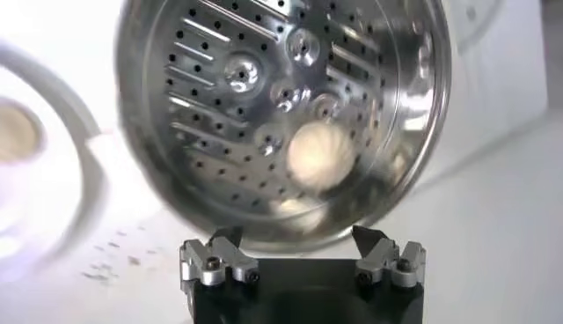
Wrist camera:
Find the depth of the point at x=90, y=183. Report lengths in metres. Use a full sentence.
Along the camera's viewing axis, the point at x=90, y=183 is 0.412 meters out.

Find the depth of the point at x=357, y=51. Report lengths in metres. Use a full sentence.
Along the camera's viewing axis, the point at x=357, y=51 is 0.332 meters out.

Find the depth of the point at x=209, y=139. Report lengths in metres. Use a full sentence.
Along the camera's viewing axis, the point at x=209, y=139 is 0.312 meters out.

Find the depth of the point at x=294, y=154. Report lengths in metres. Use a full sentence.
Along the camera's viewing axis, the point at x=294, y=154 is 0.331 meters out.

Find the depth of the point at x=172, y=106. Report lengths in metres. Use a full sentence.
Along the camera's viewing axis, the point at x=172, y=106 is 0.293 meters out.

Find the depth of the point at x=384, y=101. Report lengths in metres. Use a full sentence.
Along the camera's viewing axis, the point at x=384, y=101 is 0.354 meters out.

